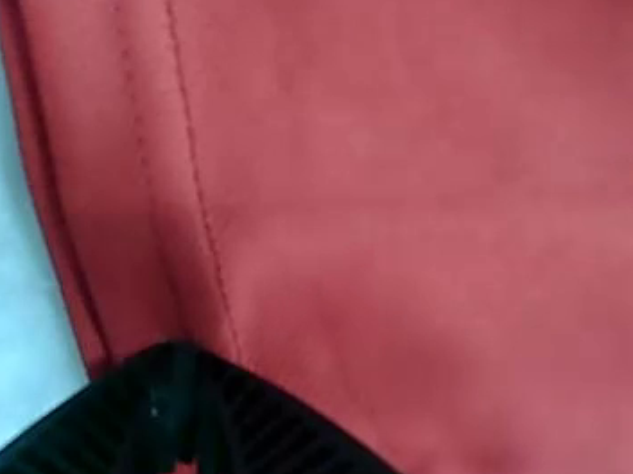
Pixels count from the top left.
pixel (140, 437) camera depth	107 mm
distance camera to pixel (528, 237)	143 mm
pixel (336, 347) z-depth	138 mm
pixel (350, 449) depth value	103 mm
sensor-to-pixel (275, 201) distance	127 mm
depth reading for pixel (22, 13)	107 mm
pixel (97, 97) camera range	113 mm
